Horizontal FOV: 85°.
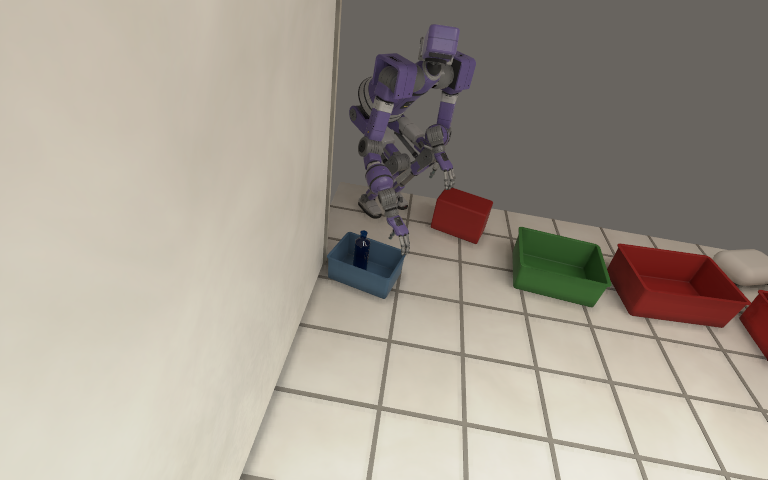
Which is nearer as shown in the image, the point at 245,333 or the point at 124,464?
the point at 124,464

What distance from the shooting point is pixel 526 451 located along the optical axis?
55.67 inches

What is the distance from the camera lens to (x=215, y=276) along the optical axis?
2.603 ft

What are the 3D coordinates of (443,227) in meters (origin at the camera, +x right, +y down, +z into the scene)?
(0.332, -0.070, 2.352)

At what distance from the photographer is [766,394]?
1.740 metres

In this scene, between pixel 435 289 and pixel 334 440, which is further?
pixel 435 289

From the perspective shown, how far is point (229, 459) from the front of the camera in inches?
42.80

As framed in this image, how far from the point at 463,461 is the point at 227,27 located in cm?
135.2

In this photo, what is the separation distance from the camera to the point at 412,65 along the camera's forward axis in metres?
1.764

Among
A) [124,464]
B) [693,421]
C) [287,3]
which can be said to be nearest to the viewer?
[124,464]

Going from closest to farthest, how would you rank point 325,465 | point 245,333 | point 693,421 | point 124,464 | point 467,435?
point 124,464, point 245,333, point 325,465, point 467,435, point 693,421

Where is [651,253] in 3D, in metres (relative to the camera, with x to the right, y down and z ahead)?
(1.390, 0.070, 2.190)

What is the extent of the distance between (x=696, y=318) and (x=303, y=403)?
185.3 cm

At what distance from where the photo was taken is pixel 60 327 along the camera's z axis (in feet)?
1.414

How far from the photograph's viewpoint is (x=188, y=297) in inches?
27.55

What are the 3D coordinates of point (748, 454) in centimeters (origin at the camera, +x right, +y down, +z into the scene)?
(130.6, 76.9, 151.0)

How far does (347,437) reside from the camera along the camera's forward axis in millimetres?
1375

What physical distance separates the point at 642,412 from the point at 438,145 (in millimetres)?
1355

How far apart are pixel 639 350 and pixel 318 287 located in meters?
1.443

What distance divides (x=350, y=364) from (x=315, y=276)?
1.473 ft

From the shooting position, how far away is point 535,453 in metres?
1.412

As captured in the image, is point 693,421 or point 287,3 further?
point 693,421

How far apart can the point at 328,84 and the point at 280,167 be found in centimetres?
51.7
